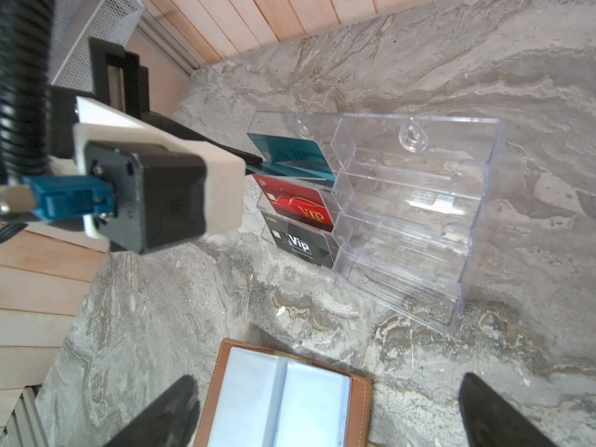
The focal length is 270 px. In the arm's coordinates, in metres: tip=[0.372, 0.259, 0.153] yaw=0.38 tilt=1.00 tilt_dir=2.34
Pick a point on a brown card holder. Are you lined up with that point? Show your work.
Brown card holder: pixel (360, 404)
Spot straight below the gripper: (416, 376)
Error right in the image ≈ -0.044 m
Error up in the image ≈ -0.018 m
Image right, in the arm's axes = (cos(yaw), sin(yaw)) = (cos(0.38), sin(0.38)) = (0.929, 0.371)
Image up, in the arm's axes = (-sin(yaw), cos(yaw)) = (-0.371, 0.929)
Move = error right × image right + error up × image up = -0.044 × (0.929, 0.371) + (-0.018) × (-0.371, 0.929) = (-0.034, -0.033) m
Goal = tip + move = (0.372, 0.259) + (-0.034, -0.033) = (0.338, 0.226) m
Distance to move = √((-0.034)² + (-0.033)²) = 0.047 m
Lined up (within 0.02 m)? 0.047 ≥ 0.02, so no
